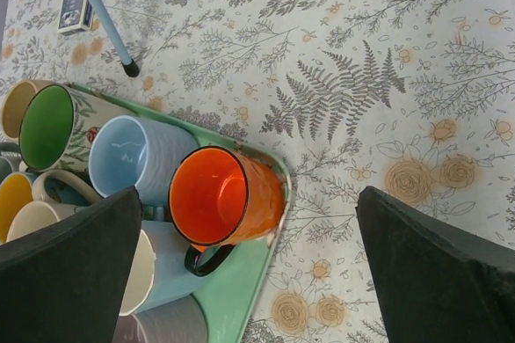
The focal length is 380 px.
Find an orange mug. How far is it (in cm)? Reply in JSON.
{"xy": [224, 187], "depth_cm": 41.8}
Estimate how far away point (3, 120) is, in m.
0.52
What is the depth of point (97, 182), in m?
0.41
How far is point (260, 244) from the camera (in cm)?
40.0
